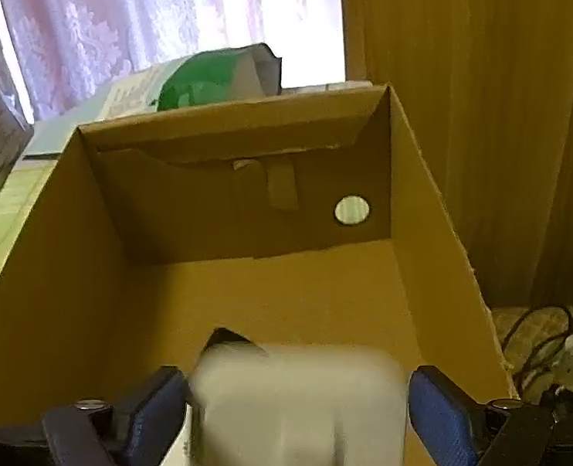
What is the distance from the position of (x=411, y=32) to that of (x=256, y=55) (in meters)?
0.188

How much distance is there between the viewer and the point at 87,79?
148.7 cm

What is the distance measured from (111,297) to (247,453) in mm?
301

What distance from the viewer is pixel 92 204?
0.375m

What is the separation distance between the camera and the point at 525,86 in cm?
66.3

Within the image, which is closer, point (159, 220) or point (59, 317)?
point (59, 317)

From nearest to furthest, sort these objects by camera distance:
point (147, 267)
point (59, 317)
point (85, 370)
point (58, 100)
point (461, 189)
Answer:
point (59, 317) < point (85, 370) < point (147, 267) < point (461, 189) < point (58, 100)

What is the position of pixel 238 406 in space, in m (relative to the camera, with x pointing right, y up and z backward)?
(-0.010, -0.037, -0.119)

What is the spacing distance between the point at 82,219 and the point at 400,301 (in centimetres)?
21.8

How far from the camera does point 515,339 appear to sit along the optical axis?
2.299 feet

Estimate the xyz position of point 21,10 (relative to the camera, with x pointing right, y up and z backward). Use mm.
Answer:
(-710, 596, -1353)

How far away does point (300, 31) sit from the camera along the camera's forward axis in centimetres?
140.9

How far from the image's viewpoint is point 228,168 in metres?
0.384

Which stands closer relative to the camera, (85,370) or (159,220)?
(85,370)

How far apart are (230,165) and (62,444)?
1.024 feet

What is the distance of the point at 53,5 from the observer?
135.6 centimetres

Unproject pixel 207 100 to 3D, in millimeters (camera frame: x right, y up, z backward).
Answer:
(-73, 123, -523)

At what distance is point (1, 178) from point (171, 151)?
29.5 cm

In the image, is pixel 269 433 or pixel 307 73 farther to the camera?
pixel 307 73

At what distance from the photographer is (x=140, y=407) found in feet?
0.347

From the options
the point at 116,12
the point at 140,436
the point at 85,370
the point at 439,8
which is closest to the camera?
the point at 140,436

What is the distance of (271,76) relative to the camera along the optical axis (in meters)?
0.581

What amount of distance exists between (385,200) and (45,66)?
4.418ft
